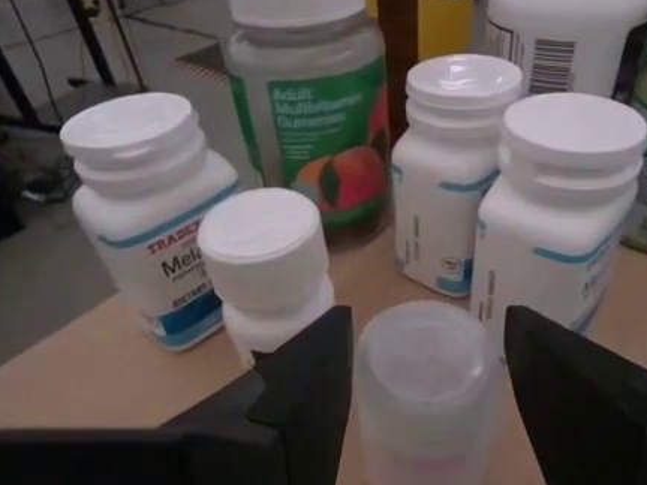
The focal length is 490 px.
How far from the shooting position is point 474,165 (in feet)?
0.50

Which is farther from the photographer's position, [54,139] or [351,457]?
[54,139]

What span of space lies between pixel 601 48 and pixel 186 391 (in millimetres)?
190

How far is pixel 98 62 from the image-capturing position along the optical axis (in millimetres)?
2857

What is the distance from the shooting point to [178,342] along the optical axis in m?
0.18

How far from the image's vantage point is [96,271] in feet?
6.01

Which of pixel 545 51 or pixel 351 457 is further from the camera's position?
pixel 545 51

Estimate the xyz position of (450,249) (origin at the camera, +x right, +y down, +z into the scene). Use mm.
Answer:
(47, 3, 174)

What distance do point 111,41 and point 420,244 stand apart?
3976mm

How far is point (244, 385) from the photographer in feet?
0.23

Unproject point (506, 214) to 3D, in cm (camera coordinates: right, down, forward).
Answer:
(5.2, -0.8, 13.3)

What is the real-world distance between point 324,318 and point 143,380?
107 millimetres

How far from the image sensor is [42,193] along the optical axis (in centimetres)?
222.2

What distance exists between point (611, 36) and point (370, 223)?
4.73 inches

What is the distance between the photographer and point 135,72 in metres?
3.07

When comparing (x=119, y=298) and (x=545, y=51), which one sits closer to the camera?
(x=545, y=51)

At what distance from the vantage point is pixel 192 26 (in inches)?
155.89
